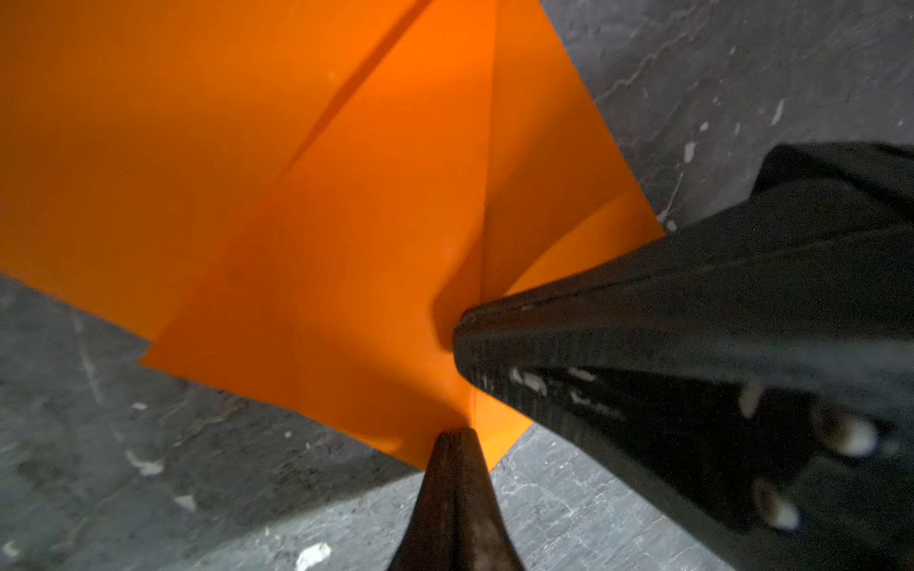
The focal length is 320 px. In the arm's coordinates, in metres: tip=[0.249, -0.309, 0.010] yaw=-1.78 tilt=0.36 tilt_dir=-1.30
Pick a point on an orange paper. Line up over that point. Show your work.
Orange paper: pixel (452, 189)
Spot straight below the gripper: (450, 447)
Offset right in the image ~ 0.000 m
Offset up in the image ~ 0.072 m
Image right, in the arm's axes = (cos(yaw), sin(yaw)) = (cos(-1.78), sin(-1.78)) = (-0.208, -0.978)
Image up, in the arm's axes = (-sin(yaw), cos(yaw)) = (0.978, -0.208)
Move = offset right * image right + offset up * image up = 0.000 * (-0.208, -0.978) + 0.072 * (0.978, -0.208) = (0.070, -0.015) m
New position = tip + move = (0.249, -0.309) + (0.070, -0.015) = (0.319, -0.324) m
Distance to move = sqrt(0.070**2 + (-0.015)**2) = 0.072 m
Lined up to begin with (within 0.02 m)? 0.072 >= 0.02, so no
